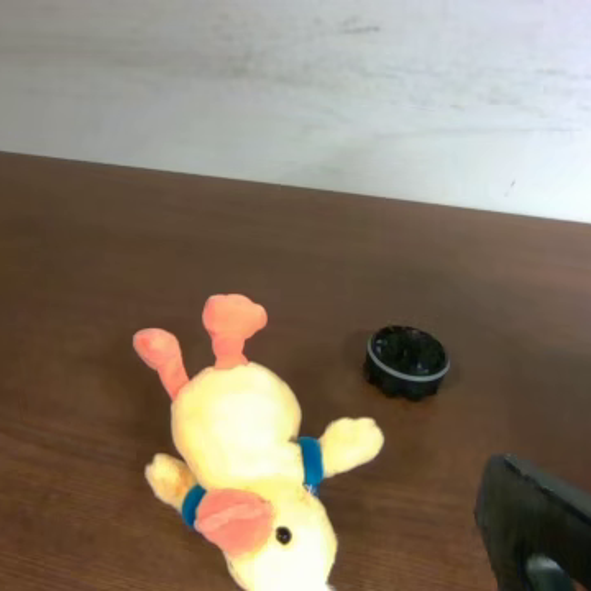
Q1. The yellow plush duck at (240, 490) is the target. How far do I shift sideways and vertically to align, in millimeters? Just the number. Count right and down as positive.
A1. [5, 102]

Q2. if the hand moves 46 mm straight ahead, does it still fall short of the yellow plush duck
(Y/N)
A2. Y.

